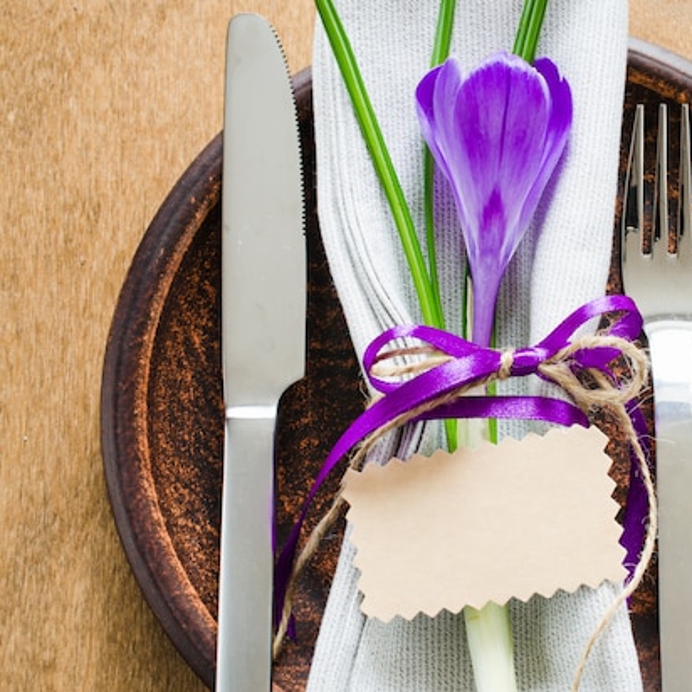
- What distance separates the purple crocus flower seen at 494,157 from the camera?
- 420 mm.
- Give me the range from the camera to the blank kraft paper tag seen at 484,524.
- 409 mm.
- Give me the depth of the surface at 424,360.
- 416 mm.
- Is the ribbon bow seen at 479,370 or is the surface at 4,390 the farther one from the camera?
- The surface at 4,390.
